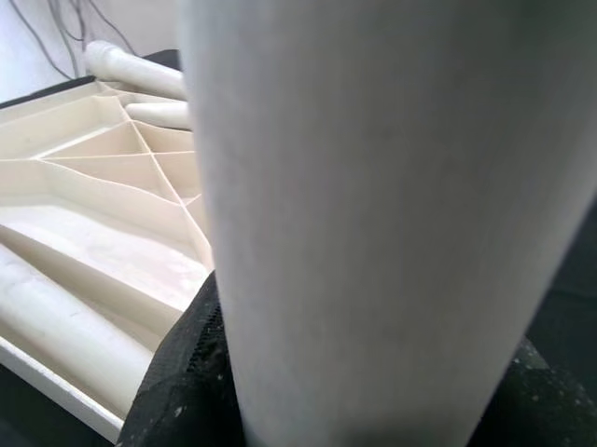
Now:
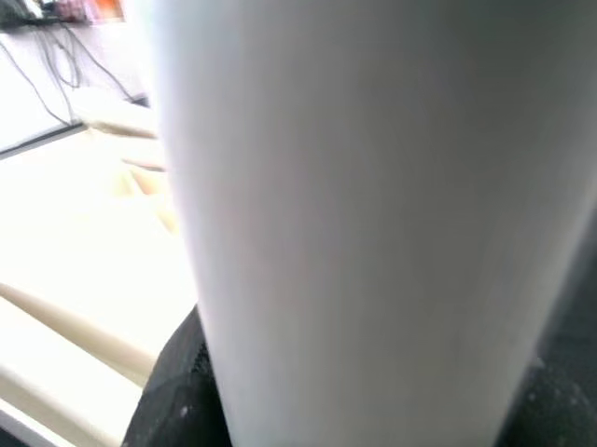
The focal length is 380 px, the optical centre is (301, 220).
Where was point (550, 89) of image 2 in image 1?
out of view
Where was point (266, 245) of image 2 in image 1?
[310, 247]
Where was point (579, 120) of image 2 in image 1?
out of view
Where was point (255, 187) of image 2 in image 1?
[305, 187]
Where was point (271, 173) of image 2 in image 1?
[325, 174]
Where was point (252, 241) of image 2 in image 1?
[295, 242]
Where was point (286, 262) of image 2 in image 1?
[331, 265]
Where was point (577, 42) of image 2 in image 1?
out of view
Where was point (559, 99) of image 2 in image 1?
out of view
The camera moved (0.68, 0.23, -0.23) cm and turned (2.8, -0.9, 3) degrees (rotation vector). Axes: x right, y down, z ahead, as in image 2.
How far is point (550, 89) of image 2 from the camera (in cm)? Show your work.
In image 1: out of view, so can't triangulate
Estimated depth ≈ 4.1 cm
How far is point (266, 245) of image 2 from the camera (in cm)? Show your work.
In image 1: (310, 247)
Lens distortion: small
Corrected for the turn = (310, 247) rotated by (-2.8, 0.9, -3) degrees = (318, 265)
Shift in x = 318 - 266 = 52 px
Pixels from centre = 318 - 301 = 17 px
Depth = (focal length * move right - pixels from centre * move ahead) / shift = (380 * 0.68 - 17 * (-0.23)) / 52 = (258.4 - (-3.91)) / 52 = 262.31 / 52 = 5.0 cm
